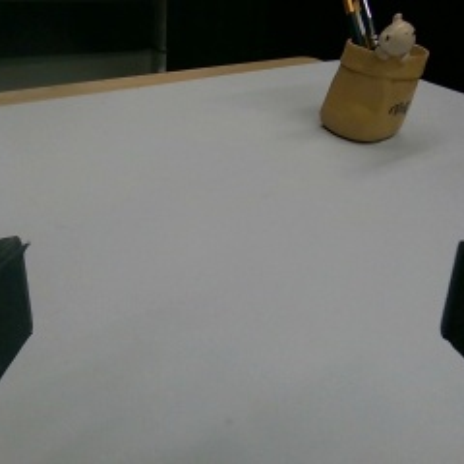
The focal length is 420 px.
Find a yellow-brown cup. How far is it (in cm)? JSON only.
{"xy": [374, 84], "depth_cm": 36.1}
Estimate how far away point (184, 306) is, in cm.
21.2
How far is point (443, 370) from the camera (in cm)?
19.2
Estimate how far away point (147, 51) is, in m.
1.84
